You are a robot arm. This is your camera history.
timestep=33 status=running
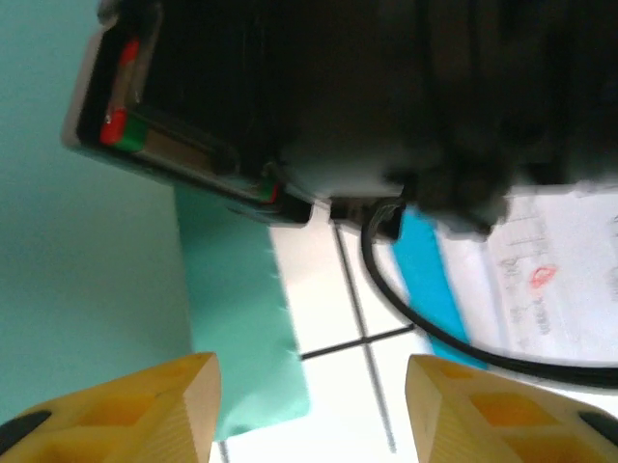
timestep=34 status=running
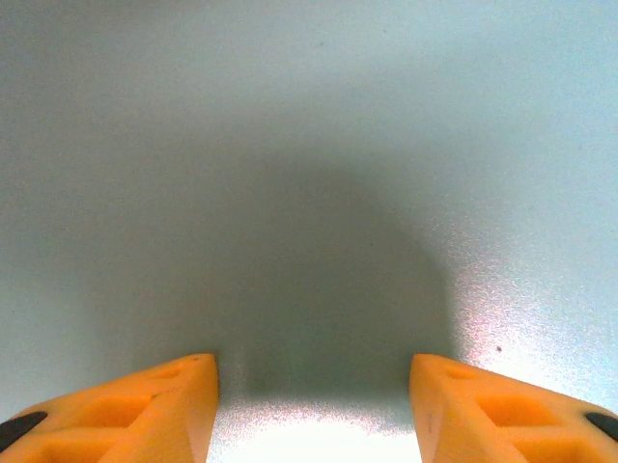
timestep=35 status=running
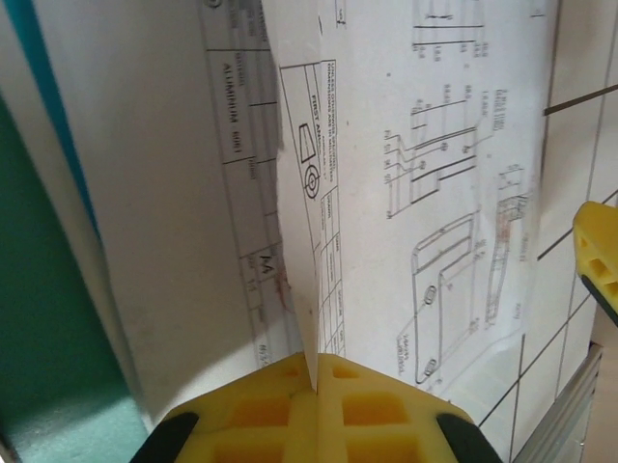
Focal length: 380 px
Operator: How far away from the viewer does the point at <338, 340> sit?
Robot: about 5.1 inches
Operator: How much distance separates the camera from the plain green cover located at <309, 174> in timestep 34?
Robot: about 3.4 inches
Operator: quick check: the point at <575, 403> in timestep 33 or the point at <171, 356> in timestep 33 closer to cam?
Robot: the point at <575, 403> in timestep 33
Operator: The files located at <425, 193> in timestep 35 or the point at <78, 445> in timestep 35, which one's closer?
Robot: the point at <78, 445> in timestep 35
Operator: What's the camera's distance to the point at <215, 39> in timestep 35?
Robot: about 3.4 inches
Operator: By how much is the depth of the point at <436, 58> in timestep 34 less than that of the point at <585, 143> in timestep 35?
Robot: 7.5 inches
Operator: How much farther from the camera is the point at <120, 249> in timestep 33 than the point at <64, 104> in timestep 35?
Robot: 6.5 inches
